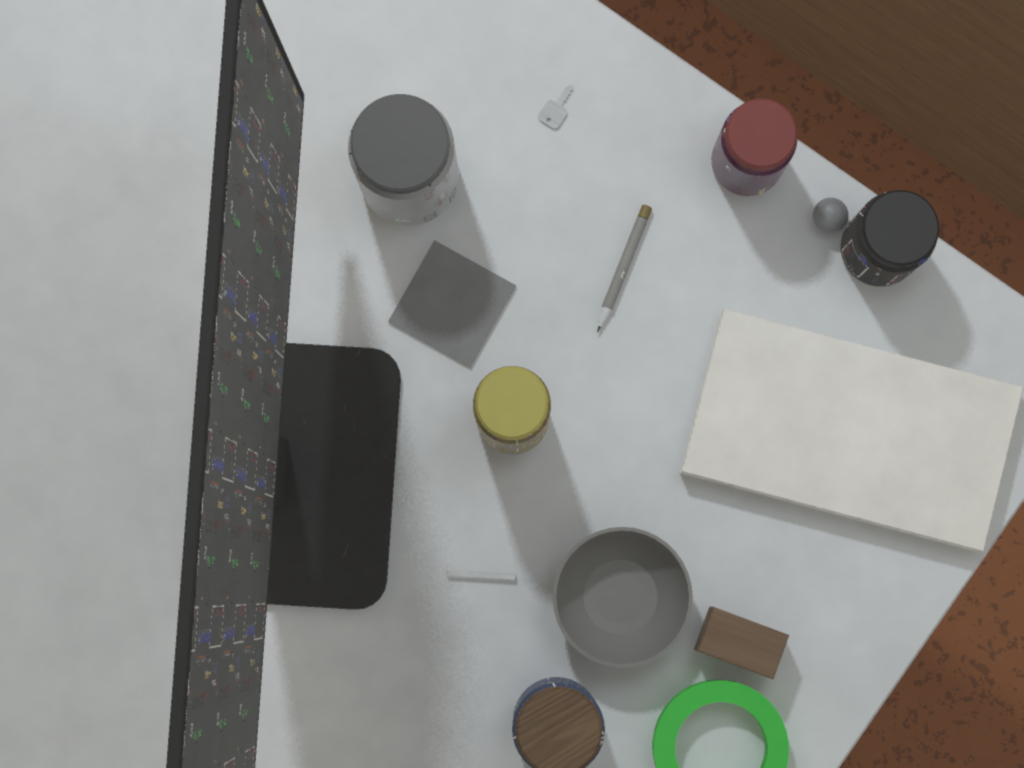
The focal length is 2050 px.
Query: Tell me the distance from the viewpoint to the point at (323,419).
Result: About 172 centimeters.
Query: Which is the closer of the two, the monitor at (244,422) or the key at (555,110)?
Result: Going with the monitor.
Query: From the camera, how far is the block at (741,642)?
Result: Roughly 166 centimeters from the viewpoint.
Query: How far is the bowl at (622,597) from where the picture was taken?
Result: The depth is 171 centimeters.
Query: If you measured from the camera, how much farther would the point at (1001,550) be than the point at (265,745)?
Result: The point at (1001,550) is 75 centimeters farther back.
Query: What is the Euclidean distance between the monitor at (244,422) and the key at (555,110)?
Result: About 50 centimeters.
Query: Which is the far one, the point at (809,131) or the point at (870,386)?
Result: The point at (809,131) is deeper.
